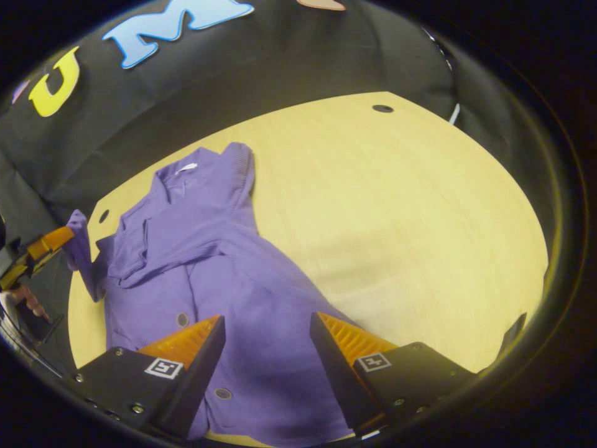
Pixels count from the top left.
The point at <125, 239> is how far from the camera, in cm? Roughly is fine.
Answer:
30
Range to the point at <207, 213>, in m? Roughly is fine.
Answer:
0.28
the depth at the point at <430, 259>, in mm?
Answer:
195
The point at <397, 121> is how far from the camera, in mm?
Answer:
365
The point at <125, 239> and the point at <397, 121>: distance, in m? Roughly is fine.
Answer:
0.68
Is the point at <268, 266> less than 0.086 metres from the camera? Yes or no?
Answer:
No.
